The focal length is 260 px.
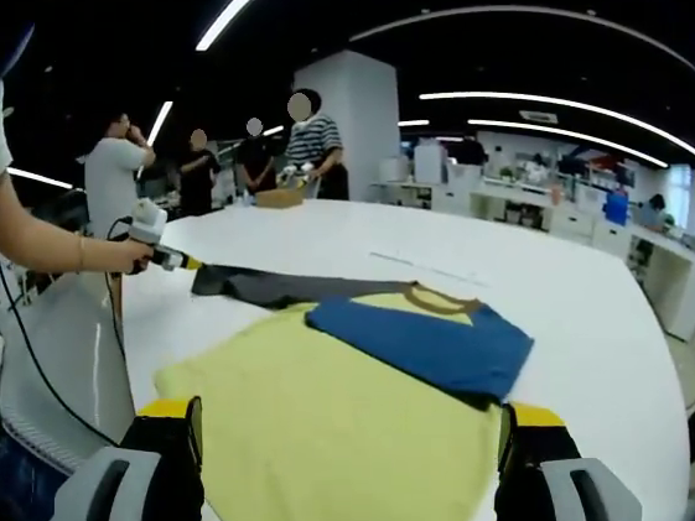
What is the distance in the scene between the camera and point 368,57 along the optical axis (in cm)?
264.8

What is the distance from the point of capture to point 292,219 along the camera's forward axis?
1.078m

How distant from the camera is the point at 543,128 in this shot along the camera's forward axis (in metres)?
4.150

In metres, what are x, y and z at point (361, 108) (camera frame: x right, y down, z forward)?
(0.164, -1.819, 2.755)

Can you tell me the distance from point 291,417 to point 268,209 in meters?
1.318

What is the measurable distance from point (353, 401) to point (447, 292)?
0.917 feet

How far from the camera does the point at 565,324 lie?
12.20 inches

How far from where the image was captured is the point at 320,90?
108.65 inches

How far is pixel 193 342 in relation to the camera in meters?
0.331

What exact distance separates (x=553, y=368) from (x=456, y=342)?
0.465 ft

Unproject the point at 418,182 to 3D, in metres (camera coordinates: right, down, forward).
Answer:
(0.708, -0.794, 2.513)

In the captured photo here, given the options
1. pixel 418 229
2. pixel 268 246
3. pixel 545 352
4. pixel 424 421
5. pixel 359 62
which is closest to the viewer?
pixel 424 421

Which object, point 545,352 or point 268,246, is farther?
point 268,246

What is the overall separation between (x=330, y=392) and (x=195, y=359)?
0.193m

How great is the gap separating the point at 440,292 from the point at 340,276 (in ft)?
0.652

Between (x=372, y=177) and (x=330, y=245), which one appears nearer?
(x=330, y=245)

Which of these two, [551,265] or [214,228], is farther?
[214,228]

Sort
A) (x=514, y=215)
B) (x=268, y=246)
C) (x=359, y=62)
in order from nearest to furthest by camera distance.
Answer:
(x=268, y=246), (x=359, y=62), (x=514, y=215)

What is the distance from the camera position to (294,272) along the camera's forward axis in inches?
21.68

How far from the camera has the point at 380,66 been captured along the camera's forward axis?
111.54 inches

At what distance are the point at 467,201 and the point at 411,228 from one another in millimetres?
1652

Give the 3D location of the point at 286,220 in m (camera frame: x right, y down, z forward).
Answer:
(-0.250, -0.166, 1.064)

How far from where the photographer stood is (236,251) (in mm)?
727
